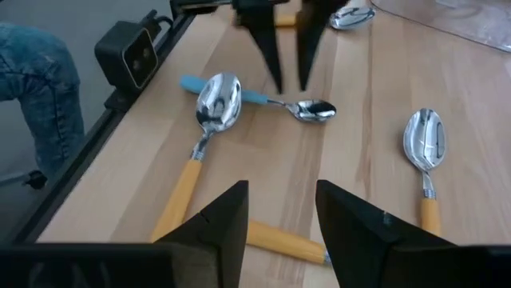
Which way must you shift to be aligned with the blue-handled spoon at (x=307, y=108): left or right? Right, as far as I can tell.
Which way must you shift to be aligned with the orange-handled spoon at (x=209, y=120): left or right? Left, as far as I can tell.
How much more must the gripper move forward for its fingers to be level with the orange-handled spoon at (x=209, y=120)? The orange-handled spoon at (x=209, y=120): 12.7 centimeters.
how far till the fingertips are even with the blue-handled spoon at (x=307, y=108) Looks like 15.3 centimeters.
